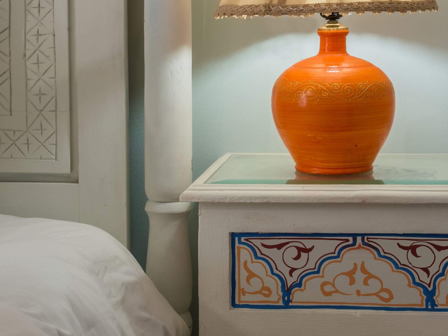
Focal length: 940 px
From where the picture was taken, the orange ceramic lamp base at [333, 109] is about 150 centimeters away.
The painted decorative panel at [357, 271] is at a depth of 144 centimeters.
The real-world length of the fringed trim on lampshade bottom at [322, 9] comes to approximately 35 centimeters.
The estimated depth of the fringed trim on lampshade bottom at [322, 9] from the camera is 144 centimeters.
From the image, the width of the orange ceramic lamp base at [333, 109] is estimated at 20 centimeters.
